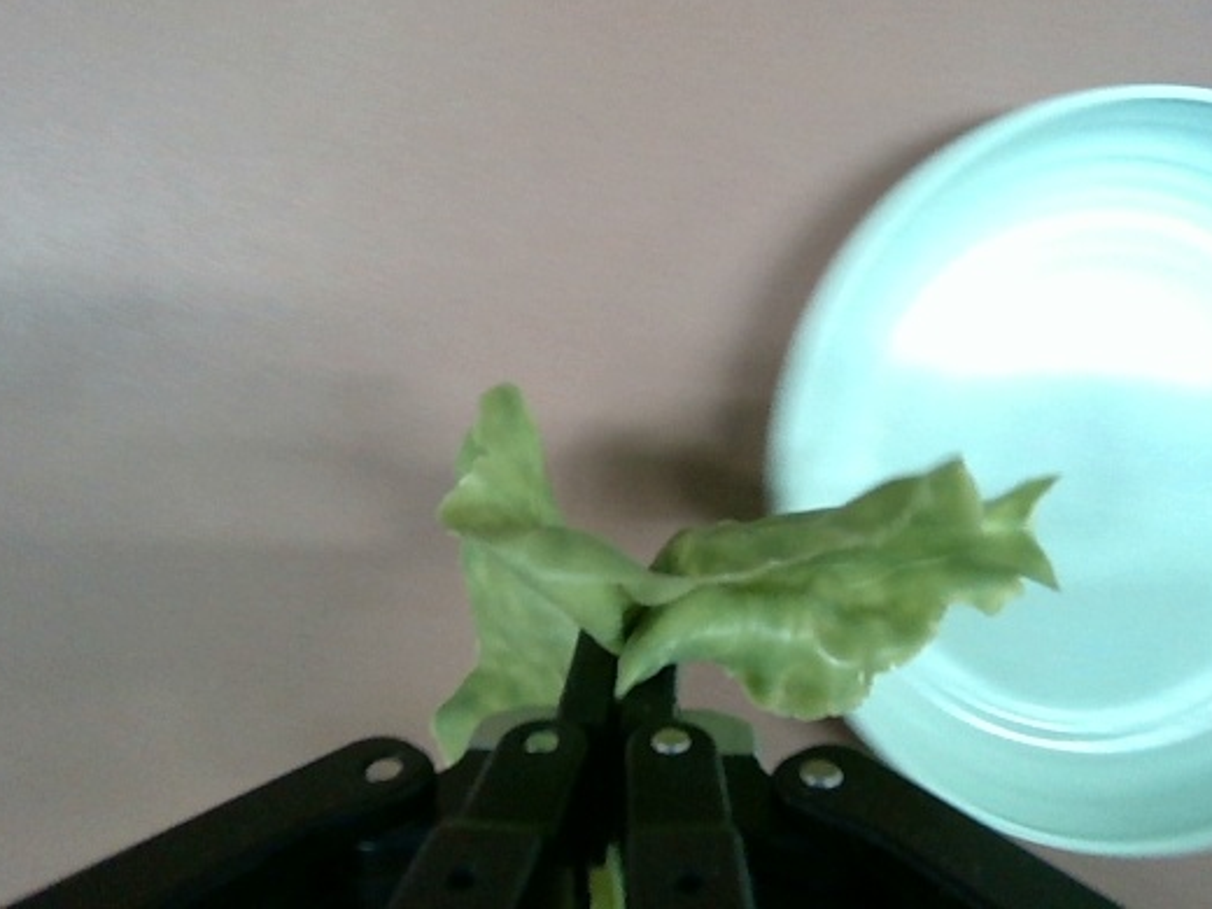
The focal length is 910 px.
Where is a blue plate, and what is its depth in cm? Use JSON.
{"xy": [1147, 292], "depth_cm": 23.8}
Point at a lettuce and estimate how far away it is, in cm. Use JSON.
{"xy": [805, 604], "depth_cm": 15.8}
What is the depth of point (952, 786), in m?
0.221
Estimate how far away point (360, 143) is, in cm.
22.2
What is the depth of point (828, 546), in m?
0.160
